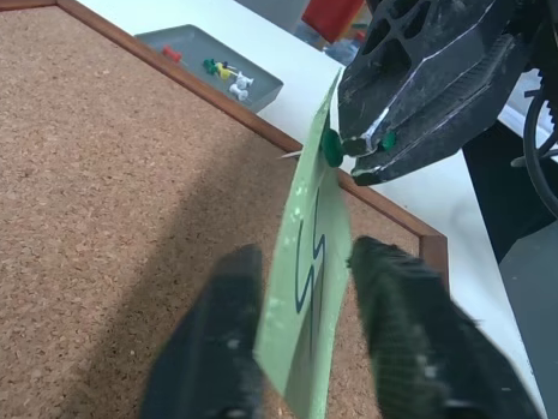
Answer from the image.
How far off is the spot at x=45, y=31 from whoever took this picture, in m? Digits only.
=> 0.249
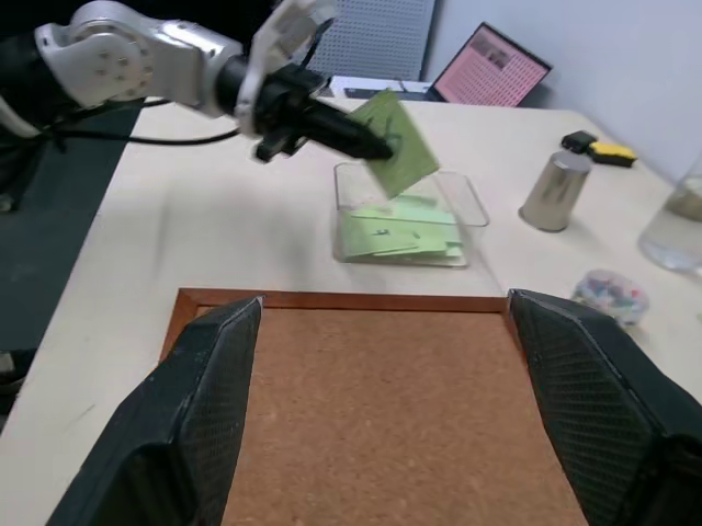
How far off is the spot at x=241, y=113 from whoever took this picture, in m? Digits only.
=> 0.308
